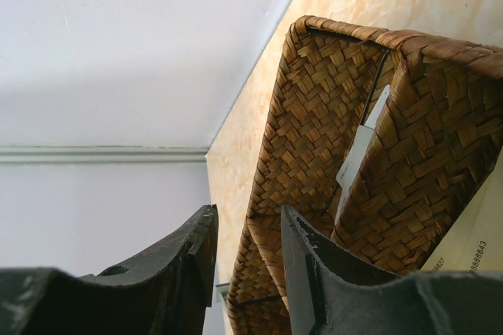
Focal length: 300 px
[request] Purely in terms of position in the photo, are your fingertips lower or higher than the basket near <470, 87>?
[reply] Lower
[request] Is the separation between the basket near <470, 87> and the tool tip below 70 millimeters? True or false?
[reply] False
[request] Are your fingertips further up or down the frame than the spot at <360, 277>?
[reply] Up
